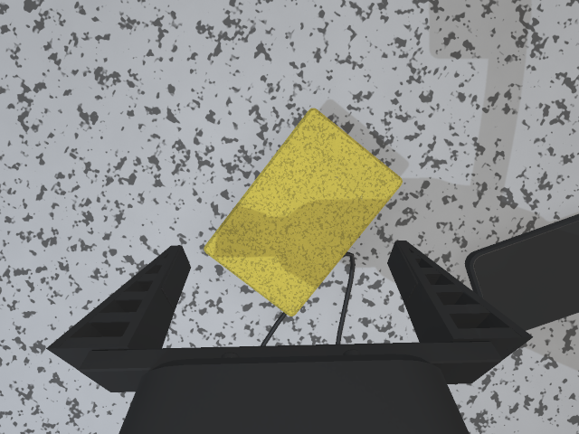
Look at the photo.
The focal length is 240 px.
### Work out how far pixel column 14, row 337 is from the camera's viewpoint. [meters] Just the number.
0.189

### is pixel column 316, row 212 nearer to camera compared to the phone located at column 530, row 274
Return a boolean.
True

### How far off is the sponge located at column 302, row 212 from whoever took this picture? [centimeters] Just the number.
14.8

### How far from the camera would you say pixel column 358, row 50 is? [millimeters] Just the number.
171

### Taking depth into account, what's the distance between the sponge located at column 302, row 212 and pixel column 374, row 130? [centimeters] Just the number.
8.5

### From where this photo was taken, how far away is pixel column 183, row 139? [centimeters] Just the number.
17.6

